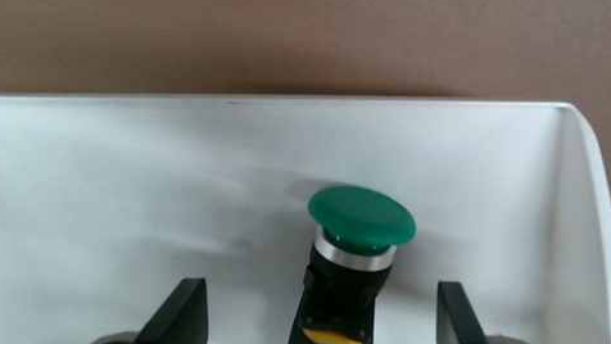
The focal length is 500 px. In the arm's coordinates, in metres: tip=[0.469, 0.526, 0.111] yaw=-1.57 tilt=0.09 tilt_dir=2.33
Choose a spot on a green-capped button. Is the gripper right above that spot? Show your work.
Green-capped button: at (358, 261)
Spot straight below the gripper: (329, 287)
Gap right in the image ≈ 0.011 m
Gap up in the image ≈ 0.010 m
Image right, in the arm's axes = (cos(yaw), sin(yaw)) = (cos(-1.57), sin(-1.57)) = (0.001, -1.000)
Image up, in the arm's axes = (-sin(yaw), cos(yaw)) = (1.000, 0.001)
Move = gap right · image right + gap up · image up = 0.011 · (0.001, -1.000) + 0.010 · (1.000, 0.001) = (0.010, -0.011) m
Target = tip + move = (0.469, 0.526) + (0.010, -0.011) = (0.479, 0.515) m
Length of the move = √(0.010² + (-0.011)²) = 0.015 m
Lined up (within 0.02 m)? 0.015 < 0.02, so yes
